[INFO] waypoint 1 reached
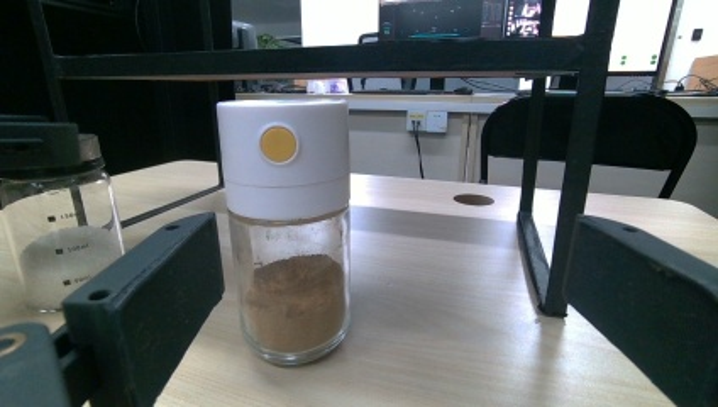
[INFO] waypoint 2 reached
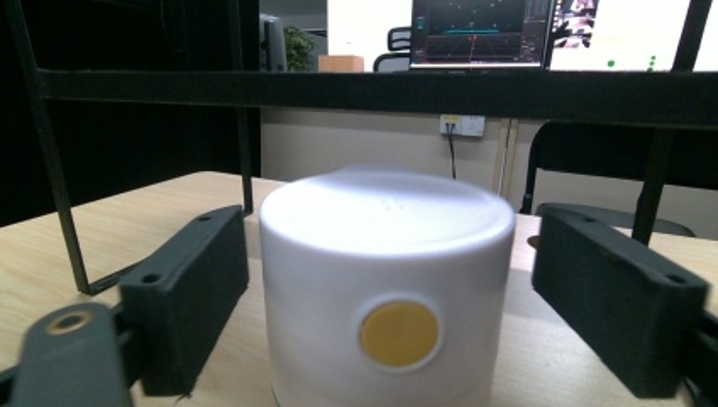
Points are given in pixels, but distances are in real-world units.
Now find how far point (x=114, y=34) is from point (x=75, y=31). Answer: Approximately 12.4 centimeters.
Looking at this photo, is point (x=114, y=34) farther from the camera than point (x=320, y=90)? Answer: Yes
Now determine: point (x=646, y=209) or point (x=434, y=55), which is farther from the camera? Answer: It would be point (x=434, y=55).
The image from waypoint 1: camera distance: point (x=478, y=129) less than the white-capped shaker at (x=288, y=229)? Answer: No
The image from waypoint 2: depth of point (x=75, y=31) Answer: Point (x=75, y=31) sits about 115.8 centimeters away.
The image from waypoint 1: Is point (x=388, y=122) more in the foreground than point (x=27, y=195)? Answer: No
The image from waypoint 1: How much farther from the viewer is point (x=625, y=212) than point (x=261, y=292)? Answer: Around 29.3 centimeters deeper.
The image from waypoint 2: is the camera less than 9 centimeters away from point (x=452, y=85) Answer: No
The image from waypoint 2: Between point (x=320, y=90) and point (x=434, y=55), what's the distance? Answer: Around 184.6 centimeters.
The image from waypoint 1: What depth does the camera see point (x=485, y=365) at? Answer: It's roughly 23.5 centimeters from the lens.
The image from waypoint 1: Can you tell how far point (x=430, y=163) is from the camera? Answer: 171.4 centimeters from the camera.
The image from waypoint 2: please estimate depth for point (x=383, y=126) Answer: Close to 167.0 centimeters.
